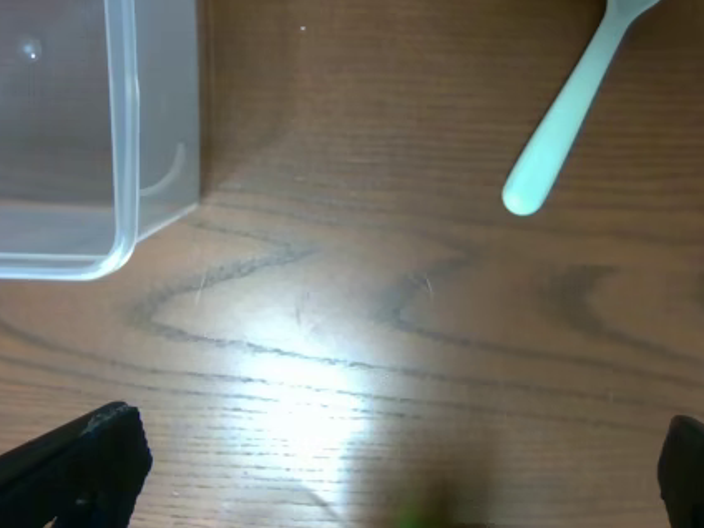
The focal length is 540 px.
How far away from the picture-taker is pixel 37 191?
300mm

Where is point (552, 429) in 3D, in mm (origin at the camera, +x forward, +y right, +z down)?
(302, 116, 95)

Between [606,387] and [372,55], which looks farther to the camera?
[606,387]

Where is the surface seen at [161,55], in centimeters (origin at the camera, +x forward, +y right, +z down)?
(27.6, -9.4, -10.4)

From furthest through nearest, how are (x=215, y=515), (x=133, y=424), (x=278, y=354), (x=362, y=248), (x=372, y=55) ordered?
1. (x=215, y=515)
2. (x=278, y=354)
3. (x=362, y=248)
4. (x=372, y=55)
5. (x=133, y=424)

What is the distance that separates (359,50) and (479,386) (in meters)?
0.191

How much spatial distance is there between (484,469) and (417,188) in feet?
0.556

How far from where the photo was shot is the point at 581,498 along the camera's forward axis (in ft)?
1.019

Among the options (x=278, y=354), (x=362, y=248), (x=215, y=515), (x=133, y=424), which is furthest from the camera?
(x=215, y=515)

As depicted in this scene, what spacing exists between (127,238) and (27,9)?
164mm

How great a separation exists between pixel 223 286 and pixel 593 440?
228 mm

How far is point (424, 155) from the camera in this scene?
10.78 inches

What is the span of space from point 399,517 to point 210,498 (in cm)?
11.6

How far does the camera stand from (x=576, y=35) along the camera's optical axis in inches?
9.90

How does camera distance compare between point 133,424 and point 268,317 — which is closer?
point 133,424

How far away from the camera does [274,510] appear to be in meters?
0.335

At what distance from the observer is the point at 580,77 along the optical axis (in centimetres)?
25.3

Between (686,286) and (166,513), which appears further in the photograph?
(166,513)

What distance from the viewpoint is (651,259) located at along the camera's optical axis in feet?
0.895

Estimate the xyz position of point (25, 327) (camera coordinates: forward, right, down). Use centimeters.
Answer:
(32.3, -18.5, 3.6)

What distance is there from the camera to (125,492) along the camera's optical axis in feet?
0.310

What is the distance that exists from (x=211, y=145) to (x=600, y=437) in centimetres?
27.0

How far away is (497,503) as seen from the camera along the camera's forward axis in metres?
0.317
